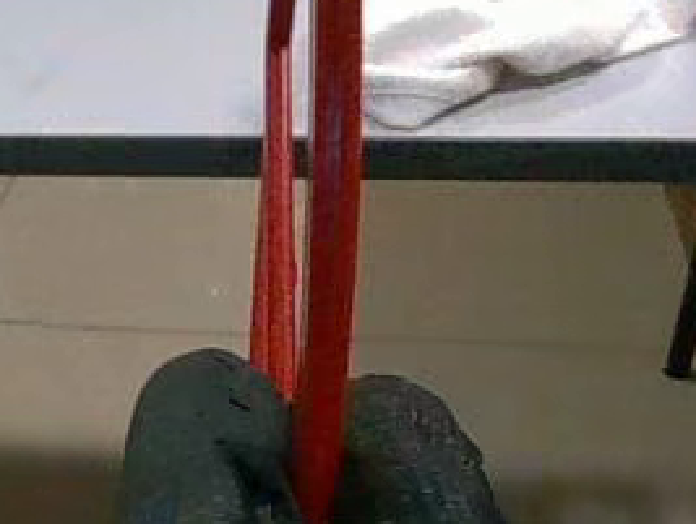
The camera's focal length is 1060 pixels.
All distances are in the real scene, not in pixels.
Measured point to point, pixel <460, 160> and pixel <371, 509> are 28.2 cm apart.
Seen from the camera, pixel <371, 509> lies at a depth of 7.3 cm.
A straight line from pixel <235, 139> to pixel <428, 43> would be 7.0 cm long.
